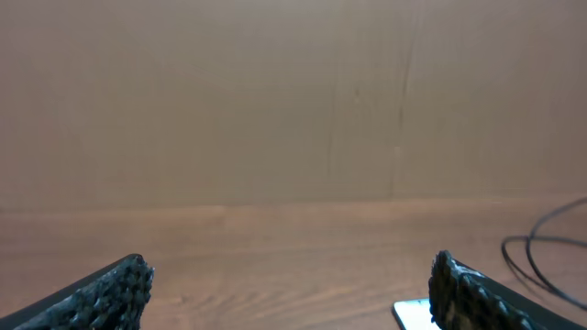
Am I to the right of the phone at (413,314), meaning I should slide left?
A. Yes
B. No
B.
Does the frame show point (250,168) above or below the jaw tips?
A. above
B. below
A.
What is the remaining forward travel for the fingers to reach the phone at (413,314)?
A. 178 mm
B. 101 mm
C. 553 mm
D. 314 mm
A.
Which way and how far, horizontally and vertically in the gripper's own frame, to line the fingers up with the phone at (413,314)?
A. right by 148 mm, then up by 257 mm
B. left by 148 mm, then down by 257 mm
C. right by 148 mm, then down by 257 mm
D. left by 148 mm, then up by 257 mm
C.
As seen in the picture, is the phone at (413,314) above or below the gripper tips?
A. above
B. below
B.
